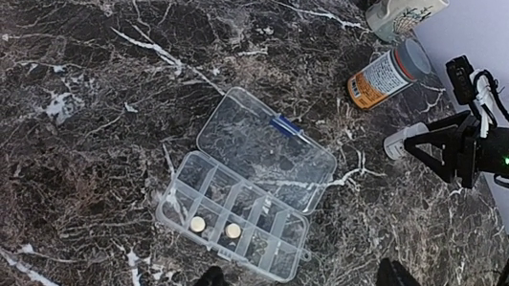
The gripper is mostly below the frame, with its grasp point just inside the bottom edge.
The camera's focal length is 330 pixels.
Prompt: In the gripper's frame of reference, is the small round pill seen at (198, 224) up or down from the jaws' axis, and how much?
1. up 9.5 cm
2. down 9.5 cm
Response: 2

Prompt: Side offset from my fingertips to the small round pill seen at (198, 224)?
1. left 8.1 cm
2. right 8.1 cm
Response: 1

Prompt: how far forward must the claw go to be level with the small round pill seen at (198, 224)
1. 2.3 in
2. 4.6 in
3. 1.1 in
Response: 2

